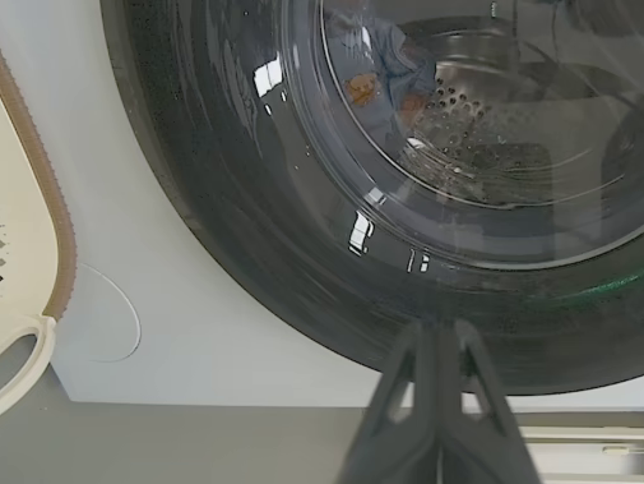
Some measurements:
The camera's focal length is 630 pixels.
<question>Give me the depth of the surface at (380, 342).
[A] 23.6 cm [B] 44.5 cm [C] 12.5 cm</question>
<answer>B</answer>
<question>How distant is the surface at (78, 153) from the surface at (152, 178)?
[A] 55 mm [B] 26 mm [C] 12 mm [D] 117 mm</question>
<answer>A</answer>
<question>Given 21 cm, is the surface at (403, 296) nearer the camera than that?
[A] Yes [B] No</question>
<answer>B</answer>
